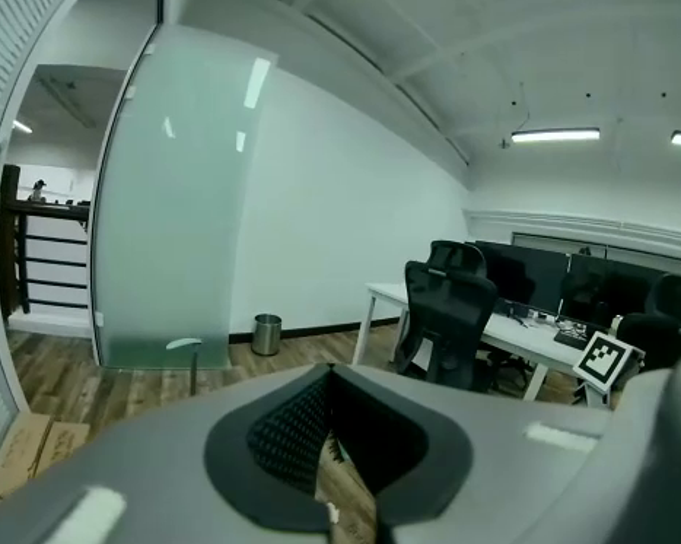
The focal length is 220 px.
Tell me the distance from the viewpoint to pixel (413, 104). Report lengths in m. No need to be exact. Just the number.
2.7
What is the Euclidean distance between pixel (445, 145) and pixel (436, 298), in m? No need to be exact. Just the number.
3.6
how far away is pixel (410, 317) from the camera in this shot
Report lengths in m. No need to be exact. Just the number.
1.2
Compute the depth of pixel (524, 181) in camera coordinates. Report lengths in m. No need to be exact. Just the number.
3.2
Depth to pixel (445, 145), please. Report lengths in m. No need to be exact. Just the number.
3.4
